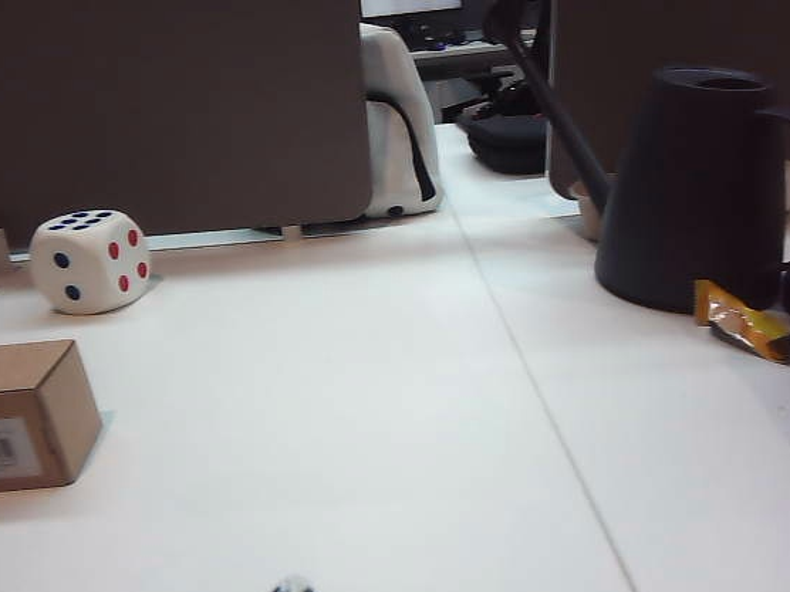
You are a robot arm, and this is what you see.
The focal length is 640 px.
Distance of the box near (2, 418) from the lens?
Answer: roughly 14.3 inches
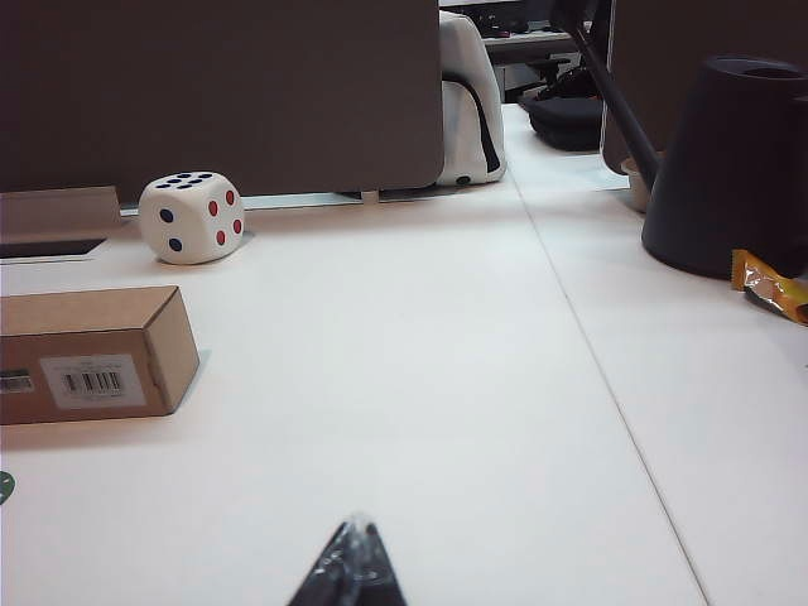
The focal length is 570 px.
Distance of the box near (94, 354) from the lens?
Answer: roughly 14.3 inches
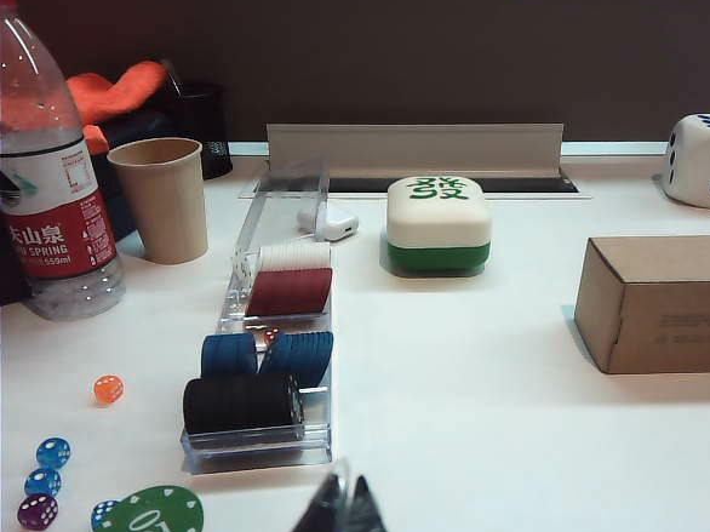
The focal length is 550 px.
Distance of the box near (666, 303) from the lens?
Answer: roughly 12.9 inches
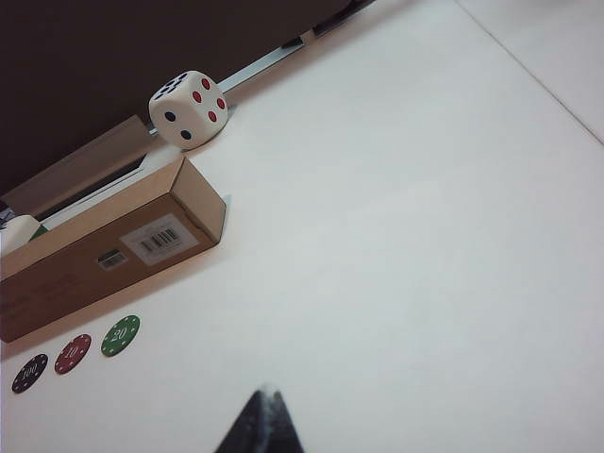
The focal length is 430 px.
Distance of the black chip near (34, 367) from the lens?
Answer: roughly 15.9 inches
